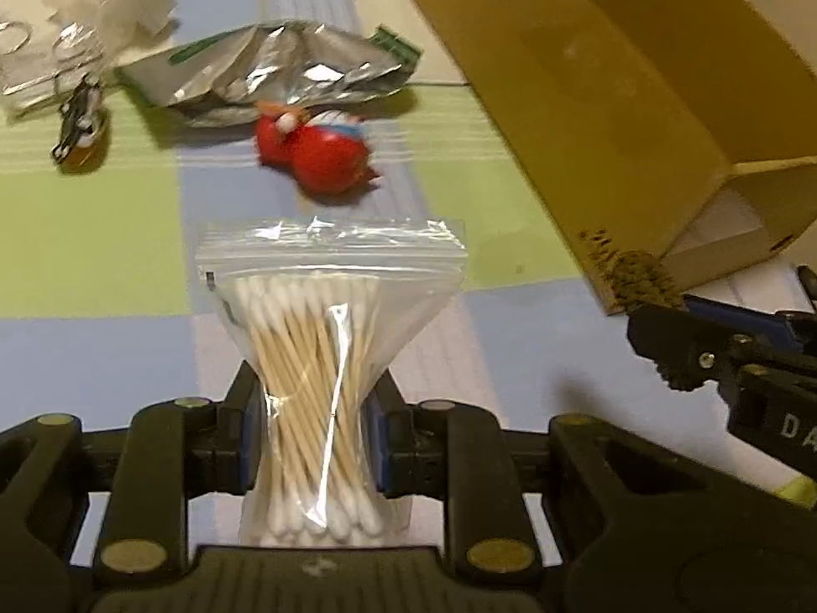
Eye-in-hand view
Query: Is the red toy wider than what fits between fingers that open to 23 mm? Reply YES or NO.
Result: YES
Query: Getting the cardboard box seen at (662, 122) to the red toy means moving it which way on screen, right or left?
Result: left
